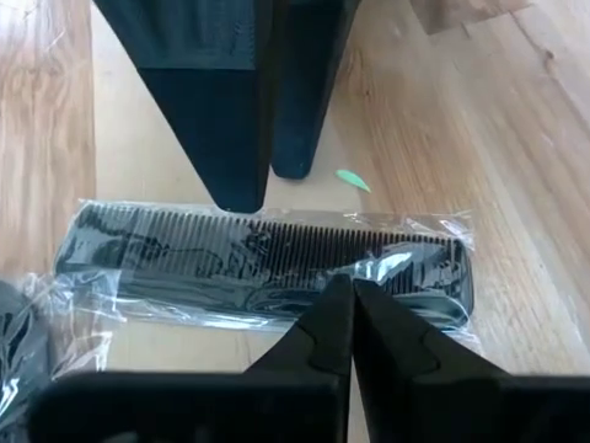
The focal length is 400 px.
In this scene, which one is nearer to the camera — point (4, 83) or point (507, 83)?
point (507, 83)

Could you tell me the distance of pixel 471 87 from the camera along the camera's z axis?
0.135 m

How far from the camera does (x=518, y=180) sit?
0.120 meters

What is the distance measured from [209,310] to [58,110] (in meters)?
0.107

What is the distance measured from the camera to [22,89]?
0.168 meters

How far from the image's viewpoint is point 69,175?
14.7 centimetres

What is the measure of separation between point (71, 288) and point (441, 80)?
0.463 ft

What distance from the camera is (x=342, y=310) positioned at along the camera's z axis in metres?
0.081

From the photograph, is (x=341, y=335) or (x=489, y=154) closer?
(x=341, y=335)

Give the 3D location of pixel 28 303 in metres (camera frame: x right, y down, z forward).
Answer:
(-0.083, 0.025, 0.127)

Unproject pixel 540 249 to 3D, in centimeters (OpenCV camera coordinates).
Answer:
(7.1, 0.8, 11.1)

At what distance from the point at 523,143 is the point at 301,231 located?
7.7cm

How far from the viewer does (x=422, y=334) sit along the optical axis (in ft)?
0.229

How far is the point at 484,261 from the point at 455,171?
3.0 centimetres

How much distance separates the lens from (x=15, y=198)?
14.7 centimetres

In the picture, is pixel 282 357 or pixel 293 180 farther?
pixel 293 180

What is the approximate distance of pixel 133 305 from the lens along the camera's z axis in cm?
12.3

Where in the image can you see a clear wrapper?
[271, 256]
